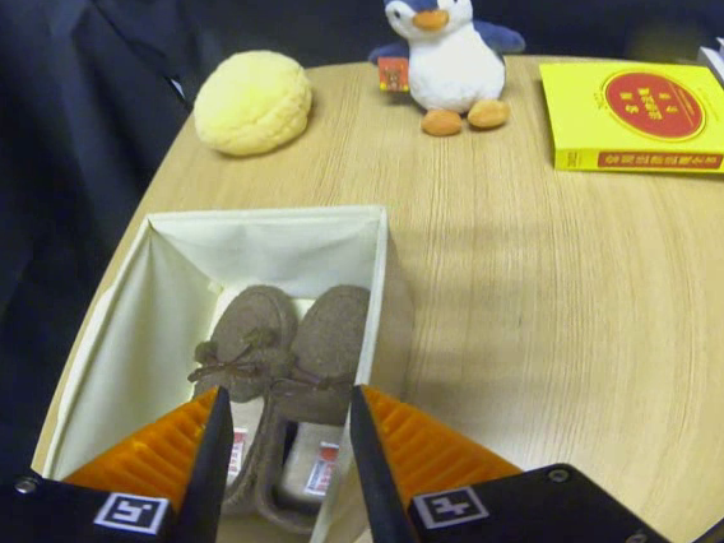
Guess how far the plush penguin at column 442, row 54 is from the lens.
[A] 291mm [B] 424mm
[B]
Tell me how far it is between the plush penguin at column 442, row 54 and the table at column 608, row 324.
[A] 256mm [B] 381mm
[B]
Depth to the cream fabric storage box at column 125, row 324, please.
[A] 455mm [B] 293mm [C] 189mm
[B]
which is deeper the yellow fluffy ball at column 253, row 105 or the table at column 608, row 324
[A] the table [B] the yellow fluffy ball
[B]
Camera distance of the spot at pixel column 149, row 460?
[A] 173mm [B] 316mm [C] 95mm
[C]
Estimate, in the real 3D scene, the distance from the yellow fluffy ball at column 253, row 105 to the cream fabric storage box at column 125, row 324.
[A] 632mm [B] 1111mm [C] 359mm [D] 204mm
[C]
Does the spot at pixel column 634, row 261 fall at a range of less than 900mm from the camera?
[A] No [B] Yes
[B]
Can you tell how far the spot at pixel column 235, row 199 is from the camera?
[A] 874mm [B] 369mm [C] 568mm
[C]
